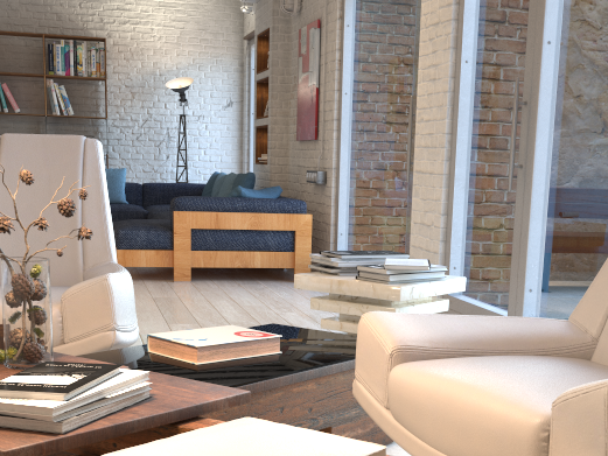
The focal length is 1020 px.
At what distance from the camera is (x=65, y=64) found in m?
11.9

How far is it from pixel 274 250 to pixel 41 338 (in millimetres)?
5465

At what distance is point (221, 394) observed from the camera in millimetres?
2374

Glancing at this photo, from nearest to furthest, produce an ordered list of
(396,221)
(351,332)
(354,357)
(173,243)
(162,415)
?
(162,415) < (354,357) < (351,332) < (396,221) < (173,243)

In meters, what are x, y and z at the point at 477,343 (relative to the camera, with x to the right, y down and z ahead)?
(0.48, 0.31, 2.76)

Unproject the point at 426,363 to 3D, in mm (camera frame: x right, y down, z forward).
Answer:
(317, 348, 2608)

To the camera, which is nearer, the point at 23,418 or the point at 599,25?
the point at 23,418

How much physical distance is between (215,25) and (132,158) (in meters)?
1.82

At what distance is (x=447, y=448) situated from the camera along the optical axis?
7.76 ft

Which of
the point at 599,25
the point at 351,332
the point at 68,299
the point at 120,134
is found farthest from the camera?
the point at 120,134

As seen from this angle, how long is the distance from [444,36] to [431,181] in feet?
2.58

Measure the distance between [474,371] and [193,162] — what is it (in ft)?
33.7

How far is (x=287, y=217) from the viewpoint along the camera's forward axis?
801 cm

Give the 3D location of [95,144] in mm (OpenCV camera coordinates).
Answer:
(-840, -326, 4285)

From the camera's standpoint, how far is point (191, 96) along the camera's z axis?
41.0 ft

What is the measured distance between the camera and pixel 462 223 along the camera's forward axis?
5717 mm

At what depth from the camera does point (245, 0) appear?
10.6 m

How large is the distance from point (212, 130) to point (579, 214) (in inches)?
337

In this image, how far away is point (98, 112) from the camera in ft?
40.3

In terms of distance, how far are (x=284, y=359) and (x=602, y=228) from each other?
1.75m

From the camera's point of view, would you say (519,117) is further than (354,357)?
Yes

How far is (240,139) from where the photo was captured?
12.6 metres

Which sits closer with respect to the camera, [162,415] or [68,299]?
[162,415]
